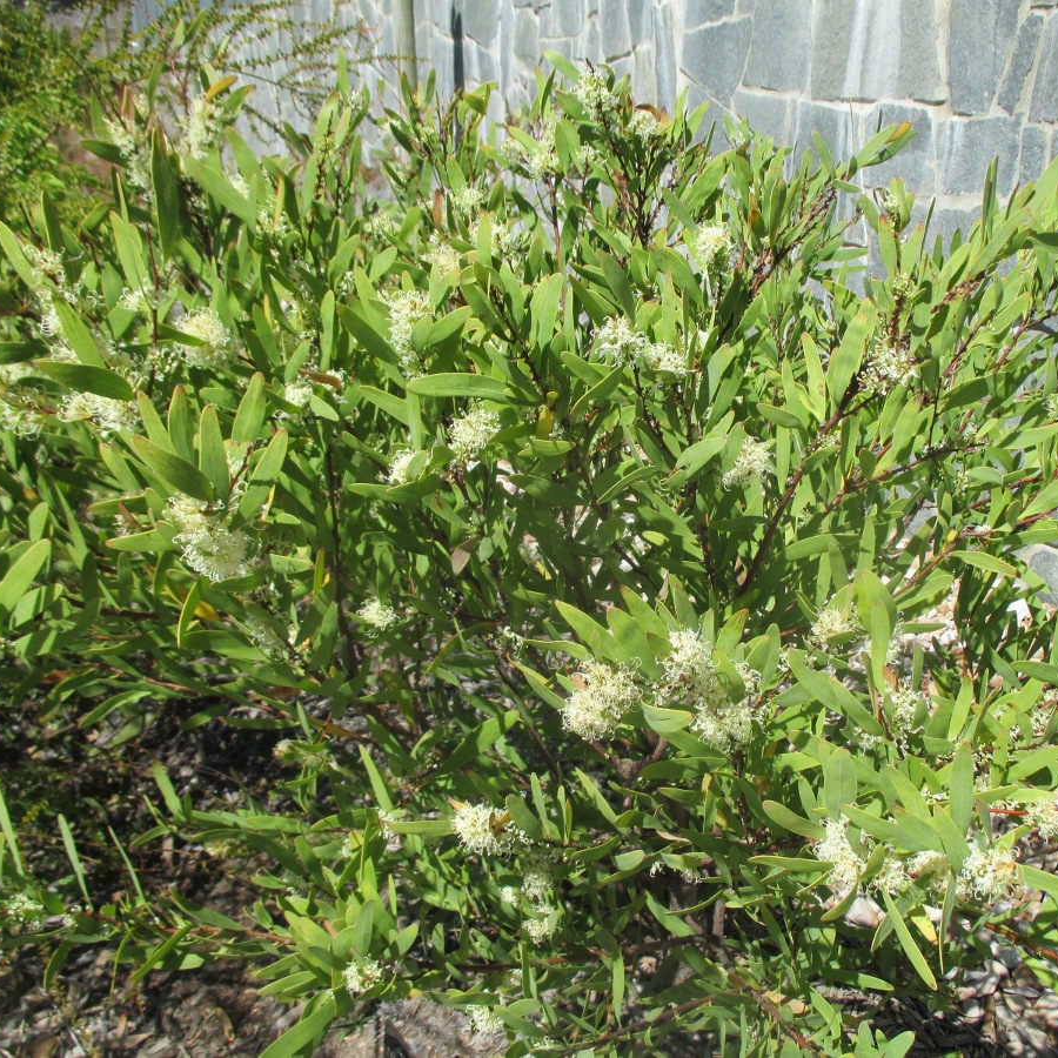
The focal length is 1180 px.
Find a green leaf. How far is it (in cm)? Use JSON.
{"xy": [165, 195], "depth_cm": 86.1}
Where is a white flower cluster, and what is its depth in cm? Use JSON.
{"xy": [708, 691], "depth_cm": 75.8}
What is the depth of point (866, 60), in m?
2.08
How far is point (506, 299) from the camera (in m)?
0.82
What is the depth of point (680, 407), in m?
0.92
